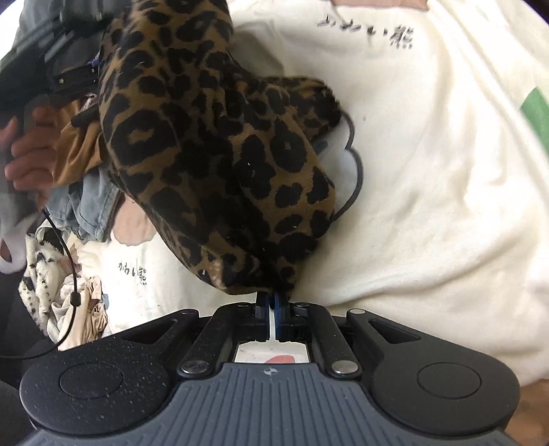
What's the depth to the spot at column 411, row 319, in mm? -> Approximately 125 mm.
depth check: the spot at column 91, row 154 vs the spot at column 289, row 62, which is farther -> The spot at column 91, row 154 is the more distant one.
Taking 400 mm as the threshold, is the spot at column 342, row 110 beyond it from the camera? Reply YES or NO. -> NO
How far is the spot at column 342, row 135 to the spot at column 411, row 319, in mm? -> About 132 mm apart.
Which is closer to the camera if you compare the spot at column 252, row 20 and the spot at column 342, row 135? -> The spot at column 342, row 135.
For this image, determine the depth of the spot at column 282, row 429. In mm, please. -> That's 36 mm.
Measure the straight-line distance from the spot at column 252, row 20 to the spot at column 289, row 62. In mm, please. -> Around 93 mm.
